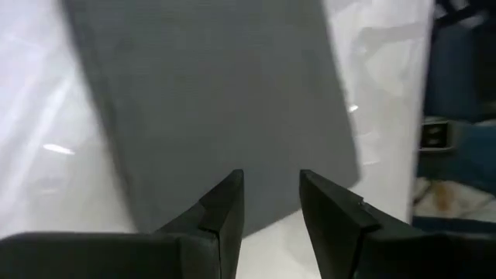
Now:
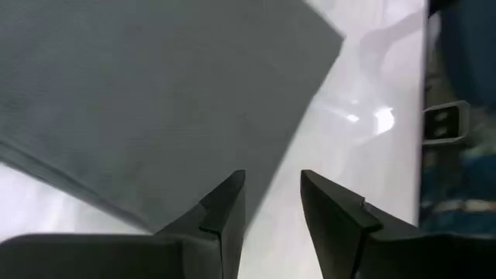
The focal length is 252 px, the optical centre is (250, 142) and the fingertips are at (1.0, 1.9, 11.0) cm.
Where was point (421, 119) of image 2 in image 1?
[418, 131]
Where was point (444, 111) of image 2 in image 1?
[436, 127]
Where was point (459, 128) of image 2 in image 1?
[447, 140]
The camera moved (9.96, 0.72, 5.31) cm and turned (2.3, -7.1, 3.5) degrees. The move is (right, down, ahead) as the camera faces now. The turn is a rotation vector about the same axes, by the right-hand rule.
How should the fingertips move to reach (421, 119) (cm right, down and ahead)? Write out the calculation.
Same point in image 1: (418, 131)
Lens distortion: small
Without the rotation = (418, 131) rotated by (-2.3, 7.1, -3.5) degrees = (466, 128)
Parallax in x = 466 - 421 = 45 px
Pixels from centre = 466 - 250 = 216 px
Depth = (focal length * move right - pixels from centre * move ahead) / parallax = (252 * 9.96 - 216 * 5.31) / 45 = (2509.92 - 1146.96) / 45 = 1362.96 / 45 = 30.3 cm
Right of the camera ~ 20.9 cm
Down from the camera ~ -2.7 cm
Offset = (right, down, depth) - fingertips = (20.9, -2.7, 30.3) - (1.0, 1.9, 11.0) = (19.9, -4.6, 19.3) cm
Is that point where the fingertips would close? no
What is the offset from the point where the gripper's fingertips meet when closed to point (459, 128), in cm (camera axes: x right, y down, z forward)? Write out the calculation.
Same point in image 1: (447, 140)
Lens distortion: small
Without the rotation = (447, 140) rotated by (-2.3, 7.1, -3.5) degrees = (503, 136)
Parallax in x = 503 - 459 = 44 px
Pixels from centre = 503 - 250 = 253 px
Depth = (focal length * move right - pixels from centre * move ahead) / parallax = (252 * 9.96 - 253 * 5.31) / 44 = (2509.92 - 1343.43) / 44 = 1166.49 / 44 = 26.5 cm
Right of the camera ~ 22.3 cm
Down from the camera ~ -1.5 cm
Offset = (right, down, depth) - fingertips = (22.3, -1.5, 26.5) - (1.0, 1.9, 11.0) = (21.3, -3.4, 15.5) cm
Is that point where the fingertips would close? no
